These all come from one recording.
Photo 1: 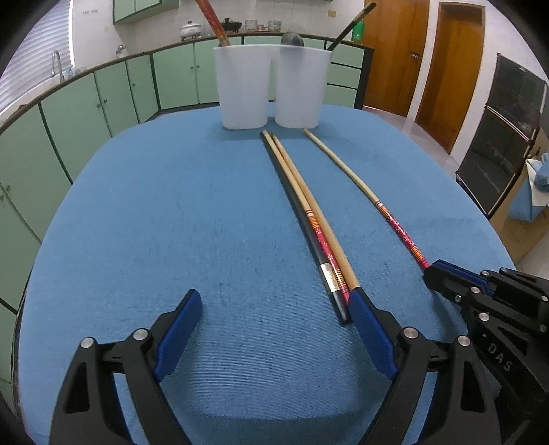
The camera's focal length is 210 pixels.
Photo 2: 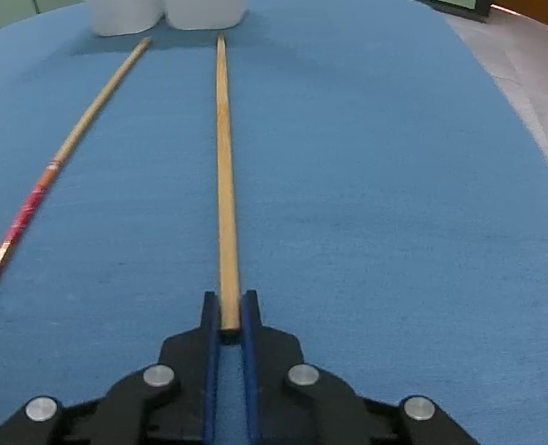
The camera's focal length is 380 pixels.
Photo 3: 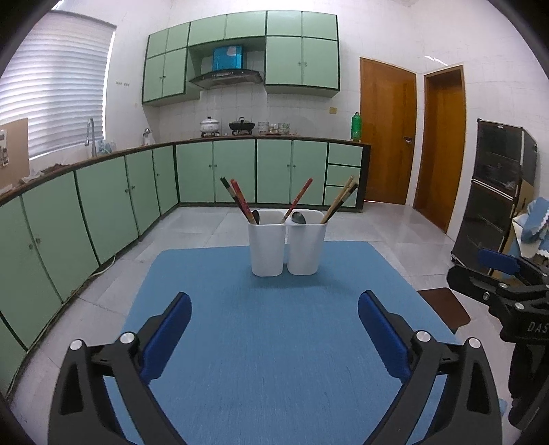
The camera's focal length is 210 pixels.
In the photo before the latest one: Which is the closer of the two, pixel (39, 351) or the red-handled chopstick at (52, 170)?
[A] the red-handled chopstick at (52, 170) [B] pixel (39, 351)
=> B
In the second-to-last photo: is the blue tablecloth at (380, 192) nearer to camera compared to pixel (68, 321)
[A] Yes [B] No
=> B
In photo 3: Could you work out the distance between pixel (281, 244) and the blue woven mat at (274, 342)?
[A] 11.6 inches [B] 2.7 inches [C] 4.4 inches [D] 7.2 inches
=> D
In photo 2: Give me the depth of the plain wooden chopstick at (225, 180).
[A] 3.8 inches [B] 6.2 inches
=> B
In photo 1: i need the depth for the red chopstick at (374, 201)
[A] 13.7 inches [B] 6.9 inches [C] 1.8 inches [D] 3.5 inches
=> B
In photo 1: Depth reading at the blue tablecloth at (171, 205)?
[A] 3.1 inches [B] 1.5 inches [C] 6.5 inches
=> C
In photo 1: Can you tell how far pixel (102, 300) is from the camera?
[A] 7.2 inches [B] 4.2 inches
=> B
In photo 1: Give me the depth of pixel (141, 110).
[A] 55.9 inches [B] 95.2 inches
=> A
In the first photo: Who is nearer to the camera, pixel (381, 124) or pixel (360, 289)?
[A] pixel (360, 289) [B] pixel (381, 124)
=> A
